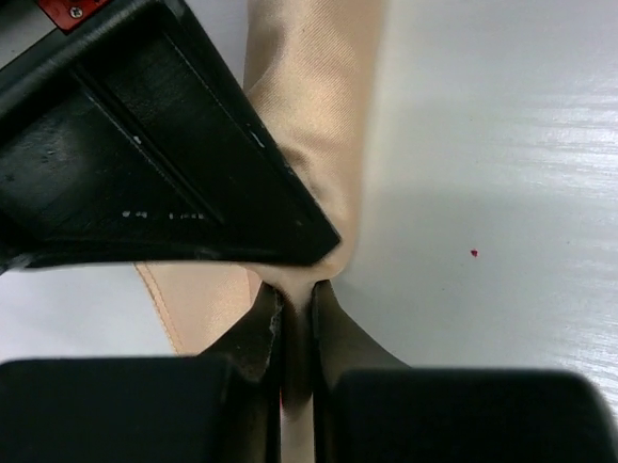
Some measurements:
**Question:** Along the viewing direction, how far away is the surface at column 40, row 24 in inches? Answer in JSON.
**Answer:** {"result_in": 3.3}

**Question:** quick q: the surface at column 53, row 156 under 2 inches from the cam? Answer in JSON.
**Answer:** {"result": false}

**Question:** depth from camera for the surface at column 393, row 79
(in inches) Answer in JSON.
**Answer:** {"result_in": 5.4}

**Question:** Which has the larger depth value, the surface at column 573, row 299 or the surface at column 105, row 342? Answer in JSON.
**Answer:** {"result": "surface at column 105, row 342"}

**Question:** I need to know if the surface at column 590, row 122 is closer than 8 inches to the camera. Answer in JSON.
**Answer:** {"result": true}

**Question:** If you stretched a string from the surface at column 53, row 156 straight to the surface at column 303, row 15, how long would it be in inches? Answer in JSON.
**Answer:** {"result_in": 3.6}

